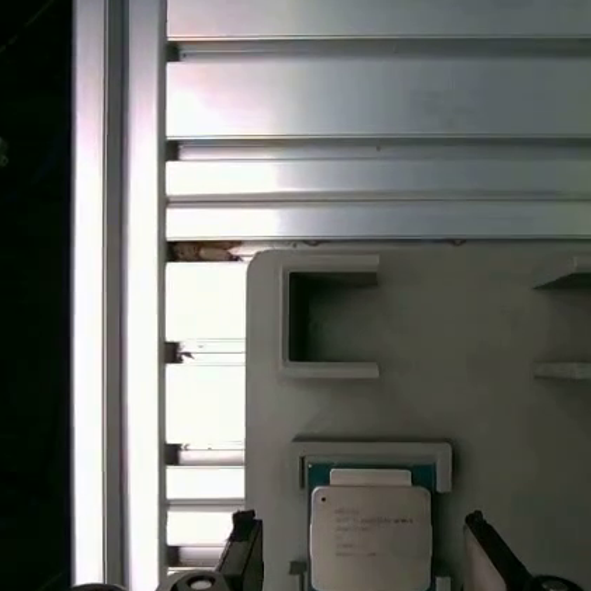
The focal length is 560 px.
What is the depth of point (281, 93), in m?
0.22
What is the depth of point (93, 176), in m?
0.22
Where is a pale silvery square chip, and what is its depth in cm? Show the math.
Position in the image: (369, 532)
Edges: (310, 540), (431, 540)
Apparent size = 431 - 310 = 121 px
Real size ~ 4.2 cm
Depth = focal length * real size / apparent size = 560 * 4.2 / 121 = 19.4 cm
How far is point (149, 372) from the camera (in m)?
0.22
